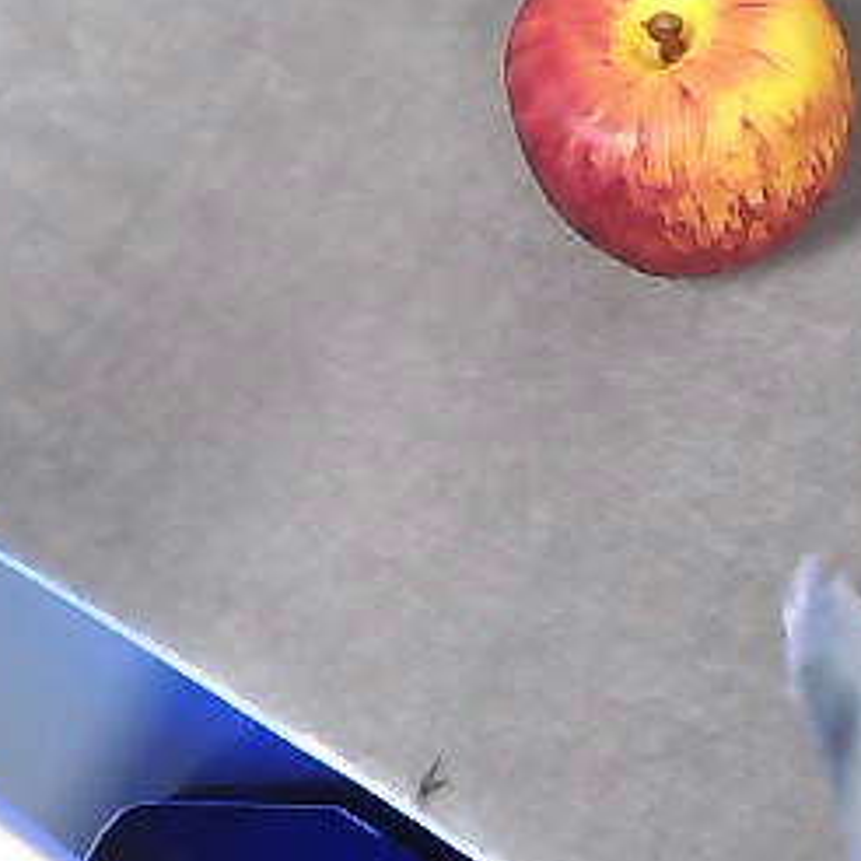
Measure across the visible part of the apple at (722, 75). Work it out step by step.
Actual span ~ 6.6 cm
Edge pixels: (534, 170), (838, 18)
Apparent span = sqrt((838 - 534)**2 + (170 - 18)**2) = 340 px
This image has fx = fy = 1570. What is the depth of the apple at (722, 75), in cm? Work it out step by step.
Distance = focal length * actual span / apparent span = 1570 * 6.6 / 340 = 30.5 cm
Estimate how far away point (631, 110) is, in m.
0.32
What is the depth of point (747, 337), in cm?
35.5
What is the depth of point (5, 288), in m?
0.44
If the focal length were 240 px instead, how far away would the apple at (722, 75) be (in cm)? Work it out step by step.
Distance = focal length * actual span / apparent span = 240 * 6.6 / 340 = 4.7 cm
